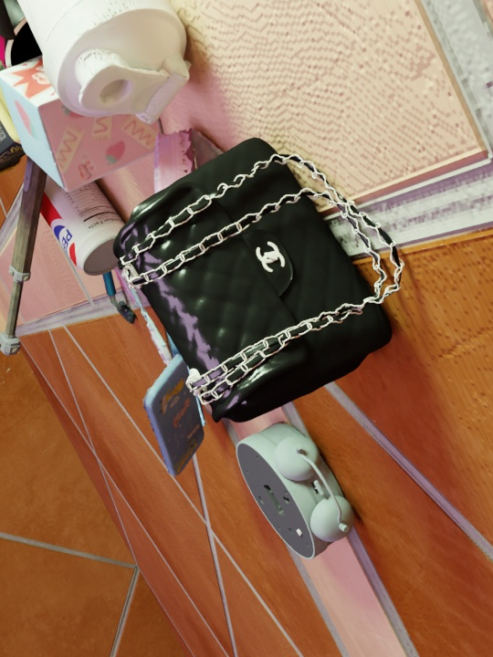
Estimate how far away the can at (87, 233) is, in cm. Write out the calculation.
Endpoints: (47, 179), (109, 272)
Actual span ≈ 12.4 cm
Span in the image = √((109 − 47)² + (272 − 179)²) = 112 px
Focal length ≈ 840 px
Distance = focal length × actual span / span in the image = 840 × 12.4 / 112 = 93.0 cm
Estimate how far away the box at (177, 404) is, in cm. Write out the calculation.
Endpoints: (174, 349), (175, 475)
Actual span ≈ 13.3 cm
Span in the image = √((175 − 174)² + (475 − 349)²) = 126 px
Distance = focal length × actual span / span in the image = 840 × 13.3 / 126 = 88.7 cm
